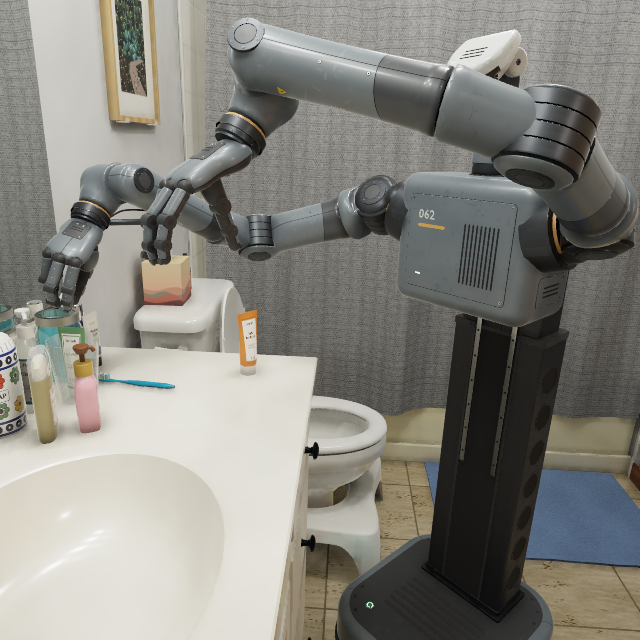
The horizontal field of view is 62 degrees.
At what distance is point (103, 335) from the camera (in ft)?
4.500

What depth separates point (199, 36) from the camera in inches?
81.04

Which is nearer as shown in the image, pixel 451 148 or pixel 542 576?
pixel 542 576

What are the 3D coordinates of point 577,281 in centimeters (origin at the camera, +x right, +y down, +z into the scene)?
(100.4, -15.0, 207.4)

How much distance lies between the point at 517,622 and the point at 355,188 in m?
1.086

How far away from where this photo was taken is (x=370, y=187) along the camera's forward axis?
1.080 meters

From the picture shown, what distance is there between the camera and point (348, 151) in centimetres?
198.9

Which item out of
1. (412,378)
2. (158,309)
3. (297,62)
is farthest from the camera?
(412,378)

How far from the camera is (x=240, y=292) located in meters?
2.173

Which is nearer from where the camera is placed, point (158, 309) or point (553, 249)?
point (553, 249)

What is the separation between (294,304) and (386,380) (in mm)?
482

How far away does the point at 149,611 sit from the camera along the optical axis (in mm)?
675

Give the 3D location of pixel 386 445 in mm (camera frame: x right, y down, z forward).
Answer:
(291, 549, 2326)

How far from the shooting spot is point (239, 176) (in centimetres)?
205.1

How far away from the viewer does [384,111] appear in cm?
56.9

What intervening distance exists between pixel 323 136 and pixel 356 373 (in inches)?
37.22

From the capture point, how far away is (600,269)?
6.641 ft

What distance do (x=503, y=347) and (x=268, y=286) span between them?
3.927 feet

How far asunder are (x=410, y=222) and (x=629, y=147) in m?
1.342

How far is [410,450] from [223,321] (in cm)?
116.6

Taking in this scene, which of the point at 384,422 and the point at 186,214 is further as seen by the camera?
the point at 384,422

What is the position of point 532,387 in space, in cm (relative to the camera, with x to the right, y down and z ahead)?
(43.7, 13.9, 109.5)

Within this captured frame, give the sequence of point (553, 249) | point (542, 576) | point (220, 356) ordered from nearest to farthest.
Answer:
point (553, 249) < point (220, 356) < point (542, 576)
